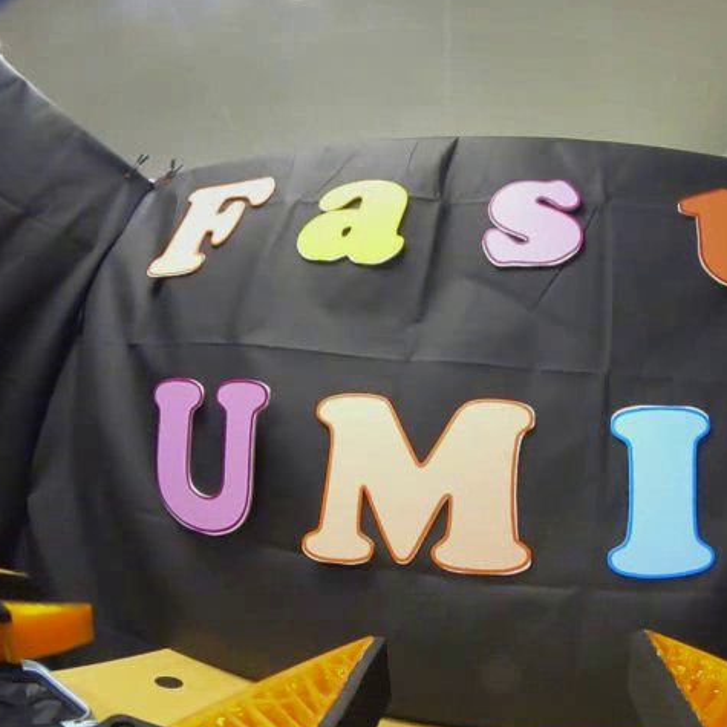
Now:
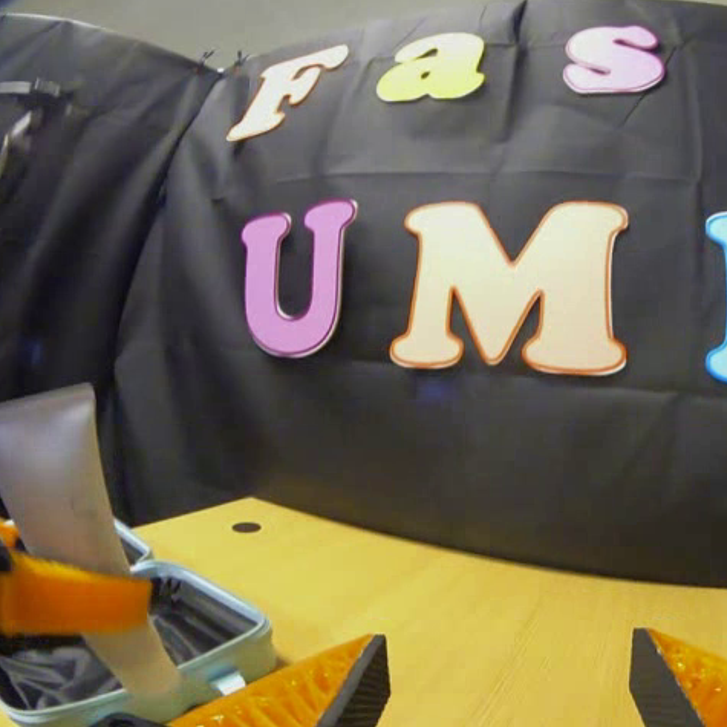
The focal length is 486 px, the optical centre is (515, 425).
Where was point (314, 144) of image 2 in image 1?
[231, 300]
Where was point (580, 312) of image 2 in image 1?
[487, 516]
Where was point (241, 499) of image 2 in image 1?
[160, 651]
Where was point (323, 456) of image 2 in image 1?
[240, 631]
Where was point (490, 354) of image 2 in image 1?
[400, 554]
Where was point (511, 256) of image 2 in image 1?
[420, 457]
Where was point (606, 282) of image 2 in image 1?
[512, 485]
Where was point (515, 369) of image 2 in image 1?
[424, 569]
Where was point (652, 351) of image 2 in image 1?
[556, 550]
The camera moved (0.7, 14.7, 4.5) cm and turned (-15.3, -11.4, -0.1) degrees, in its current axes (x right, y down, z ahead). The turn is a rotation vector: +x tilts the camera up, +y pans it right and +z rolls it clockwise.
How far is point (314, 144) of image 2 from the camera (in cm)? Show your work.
Match in image 1: (231, 300)
Lens distortion: too large to triangulate
Depth ≈ 79.3 cm
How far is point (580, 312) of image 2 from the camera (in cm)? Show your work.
Match in image 1: (487, 516)
Lens distortion: too large to triangulate
Depth ≈ 71.5 cm
